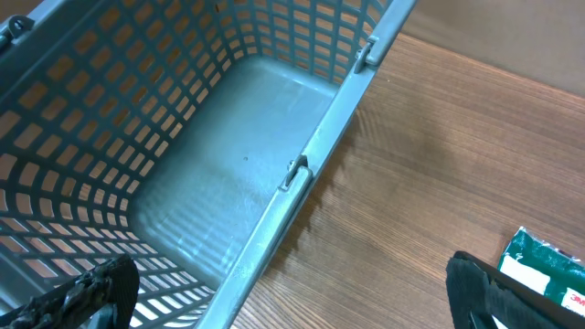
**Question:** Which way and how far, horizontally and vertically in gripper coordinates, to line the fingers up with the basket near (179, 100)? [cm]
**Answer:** 17.0 centimetres to the left, 3.7 centimetres down

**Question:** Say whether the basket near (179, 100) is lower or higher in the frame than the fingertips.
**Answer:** higher

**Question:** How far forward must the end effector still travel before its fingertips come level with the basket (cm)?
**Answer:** 36.9 centimetres

